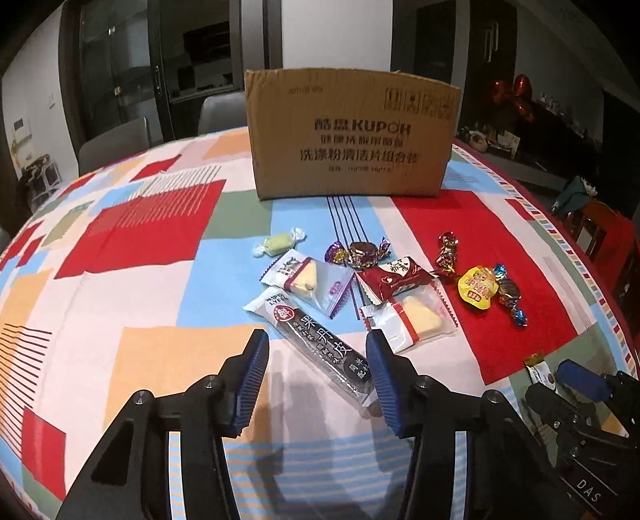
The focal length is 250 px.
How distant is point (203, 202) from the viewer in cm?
29.0

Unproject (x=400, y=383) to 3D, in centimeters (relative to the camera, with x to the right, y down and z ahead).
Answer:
(2.8, 4.2, 7.4)

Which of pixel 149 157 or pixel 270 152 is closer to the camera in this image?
pixel 270 152

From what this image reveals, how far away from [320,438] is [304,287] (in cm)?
10.3

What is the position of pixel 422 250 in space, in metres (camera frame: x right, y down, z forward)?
(0.097, -0.009, 0.222)

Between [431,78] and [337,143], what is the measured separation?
3191 mm

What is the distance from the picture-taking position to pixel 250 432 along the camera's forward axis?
0.363 ft

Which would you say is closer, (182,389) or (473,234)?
(182,389)

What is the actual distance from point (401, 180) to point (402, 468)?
28.2 centimetres

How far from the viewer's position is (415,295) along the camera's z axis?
0.175 metres

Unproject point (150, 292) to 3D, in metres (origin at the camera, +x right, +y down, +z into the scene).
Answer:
(-0.150, 0.027, 0.181)

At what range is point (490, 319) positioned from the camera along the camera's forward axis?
0.164 metres

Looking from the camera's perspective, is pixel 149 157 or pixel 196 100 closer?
pixel 149 157

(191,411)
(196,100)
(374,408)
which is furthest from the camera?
(196,100)

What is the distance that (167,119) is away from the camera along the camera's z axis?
45.71 inches

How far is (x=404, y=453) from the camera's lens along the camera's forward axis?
0.331ft

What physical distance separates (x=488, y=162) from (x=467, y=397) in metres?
0.602

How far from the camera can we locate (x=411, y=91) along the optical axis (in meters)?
0.198

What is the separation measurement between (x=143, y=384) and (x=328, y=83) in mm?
293

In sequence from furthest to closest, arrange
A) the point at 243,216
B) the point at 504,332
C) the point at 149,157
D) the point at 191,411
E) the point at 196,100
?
the point at 196,100, the point at 149,157, the point at 243,216, the point at 504,332, the point at 191,411

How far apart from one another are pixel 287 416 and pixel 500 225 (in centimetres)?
32.9

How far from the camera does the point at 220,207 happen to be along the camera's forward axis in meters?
0.277

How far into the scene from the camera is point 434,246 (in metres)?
0.227
